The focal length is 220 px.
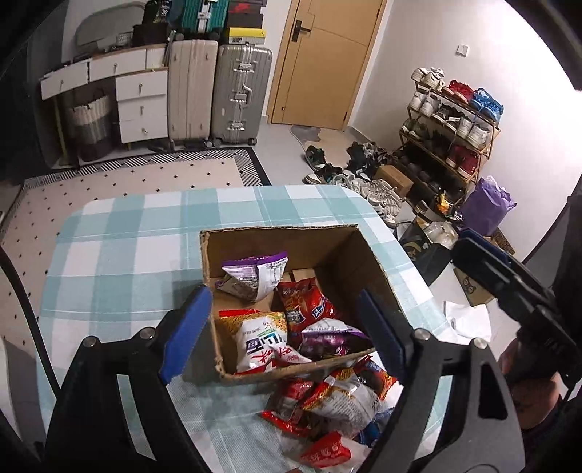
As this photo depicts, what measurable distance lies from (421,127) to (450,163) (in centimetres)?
37.1

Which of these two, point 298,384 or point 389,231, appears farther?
point 389,231

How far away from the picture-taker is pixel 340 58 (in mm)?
1670

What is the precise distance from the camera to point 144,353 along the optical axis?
6.1cm

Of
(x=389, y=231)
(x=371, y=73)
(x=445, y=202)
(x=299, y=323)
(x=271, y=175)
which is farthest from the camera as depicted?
(x=371, y=73)

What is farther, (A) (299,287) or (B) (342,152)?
(B) (342,152)

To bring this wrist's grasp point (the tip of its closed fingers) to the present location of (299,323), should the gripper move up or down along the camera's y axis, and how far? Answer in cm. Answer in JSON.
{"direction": "down", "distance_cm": 7.4}

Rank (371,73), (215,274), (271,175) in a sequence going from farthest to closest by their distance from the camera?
(371,73), (271,175), (215,274)

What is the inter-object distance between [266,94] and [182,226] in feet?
6.119

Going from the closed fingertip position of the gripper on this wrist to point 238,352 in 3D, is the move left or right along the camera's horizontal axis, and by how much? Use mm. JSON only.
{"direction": "left", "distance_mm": 46}

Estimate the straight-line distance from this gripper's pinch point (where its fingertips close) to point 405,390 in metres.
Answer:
0.092

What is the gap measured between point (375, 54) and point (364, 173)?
151.9cm

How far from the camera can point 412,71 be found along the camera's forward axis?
4.583ft

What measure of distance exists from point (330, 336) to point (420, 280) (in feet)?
0.935

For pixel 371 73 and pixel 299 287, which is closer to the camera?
pixel 299 287

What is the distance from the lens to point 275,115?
1.969 m

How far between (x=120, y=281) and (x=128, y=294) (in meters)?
0.028

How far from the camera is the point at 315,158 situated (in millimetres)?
1474

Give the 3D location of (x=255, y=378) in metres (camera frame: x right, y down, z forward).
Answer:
(-0.025, 0.126, 0.157)

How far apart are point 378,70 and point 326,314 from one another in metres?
2.501

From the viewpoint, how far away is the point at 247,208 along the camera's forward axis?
429 millimetres

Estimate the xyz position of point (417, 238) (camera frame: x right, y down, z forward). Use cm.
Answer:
(60.3, 4.2, 88.5)

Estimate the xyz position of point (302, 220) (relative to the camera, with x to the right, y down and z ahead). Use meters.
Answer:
(0.036, -0.017, 0.439)

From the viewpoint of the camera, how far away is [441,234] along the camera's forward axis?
90.9 centimetres

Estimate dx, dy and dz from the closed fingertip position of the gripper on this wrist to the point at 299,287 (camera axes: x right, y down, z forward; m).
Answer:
(0.018, 0.035, 0.128)

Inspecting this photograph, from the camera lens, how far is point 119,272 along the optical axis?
27.0cm

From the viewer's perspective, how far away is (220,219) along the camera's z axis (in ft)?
1.297
